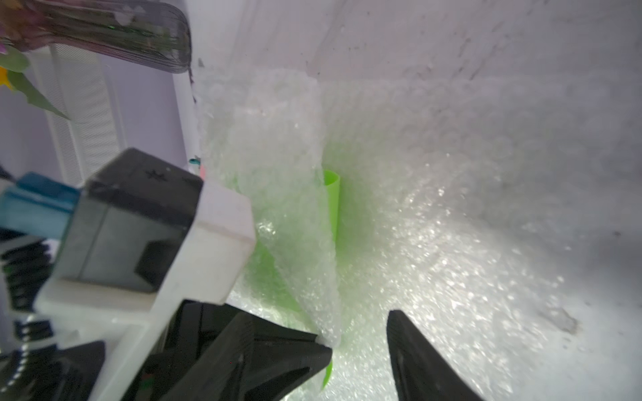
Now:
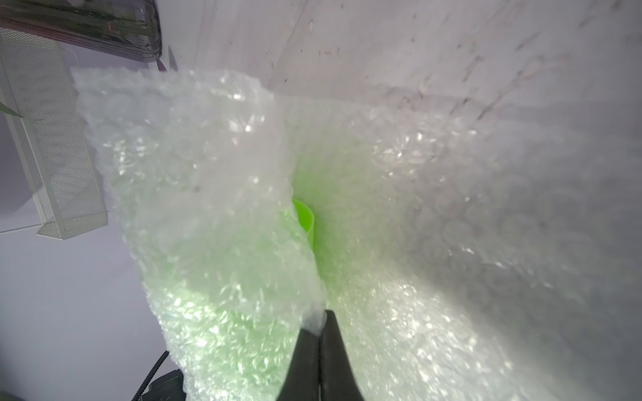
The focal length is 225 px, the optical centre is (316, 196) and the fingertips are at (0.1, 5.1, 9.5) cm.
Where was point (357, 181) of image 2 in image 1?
[379, 140]
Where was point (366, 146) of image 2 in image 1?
[388, 111]
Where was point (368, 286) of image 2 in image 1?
[390, 226]
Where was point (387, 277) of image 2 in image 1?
[405, 214]
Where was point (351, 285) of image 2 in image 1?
[375, 230]
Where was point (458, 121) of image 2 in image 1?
[456, 82]
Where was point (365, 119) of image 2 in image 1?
[387, 91]
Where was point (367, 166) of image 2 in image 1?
[388, 126]
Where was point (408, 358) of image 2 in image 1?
[425, 276]
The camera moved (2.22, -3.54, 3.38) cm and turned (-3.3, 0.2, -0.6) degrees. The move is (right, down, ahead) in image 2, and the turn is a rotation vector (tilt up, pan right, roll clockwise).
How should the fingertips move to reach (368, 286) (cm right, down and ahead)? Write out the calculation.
Match in image 1: (390, 226)
Lens distortion: small
Corrected for the turn = (390, 226) rotated by (3.3, -0.2, 0.6) degrees = (388, 214)
Parallax in y = 214 - 286 = -72 px
Pixels from centre = 214 - 196 = 18 px
Depth = (focal length · move down - pixels from centre · move ahead) / parallax = (225 · (-3.54) - 18 · 3.38) / (-72) = (-796.5 - 60.84) / (-72) = -857.34 / (-72) = 11.9 cm
Right of the camera ≈ 2.7 cm
Down from the camera ≈ 4.4 cm
Offset = (right, down, depth) - fingertips = (2.7, 4.4, 11.9) - (0.1, 5.1, 9.5) = (2.6, -0.7, 2.4) cm
Between the fingers? no
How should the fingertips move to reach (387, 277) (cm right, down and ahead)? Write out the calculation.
Match in image 1: (405, 214)
Lens distortion: small
Corrected for the turn = (405, 214) rotated by (3.3, -0.2, 0.6) degrees = (404, 202)
Parallax in y = 202 - 277 = -75 px
Pixels from centre = 202 - 196 = 6 px
Depth = (focal length · move down - pixels from centre · move ahead) / parallax = (225 · (-3.54) - 6 · 3.38) / (-75) = (-796.5 - 20.28) / (-75) = -816.78 / (-75) = 10.9 cm
Right of the camera ≈ 3.4 cm
Down from the camera ≈ 3.7 cm
Offset = (right, down, depth) - fingertips = (3.4, 3.7, 10.9) - (0.1, 5.1, 9.5) = (3.3, -1.4, 1.4) cm
Between the fingers? no
